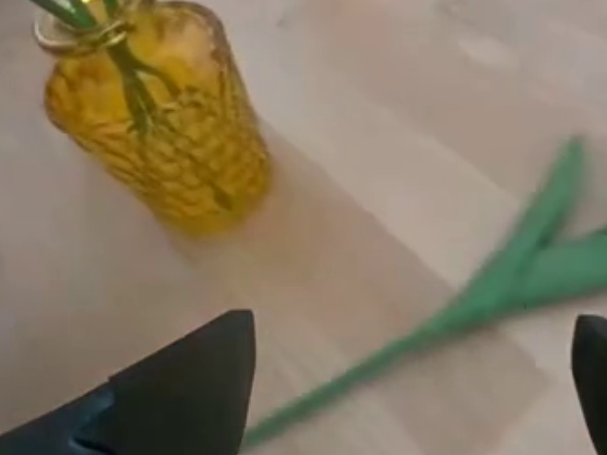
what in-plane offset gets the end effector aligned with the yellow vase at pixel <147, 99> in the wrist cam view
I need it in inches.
left 3.4 inches / up 1.0 inches
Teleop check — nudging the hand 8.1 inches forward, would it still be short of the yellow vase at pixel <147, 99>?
no
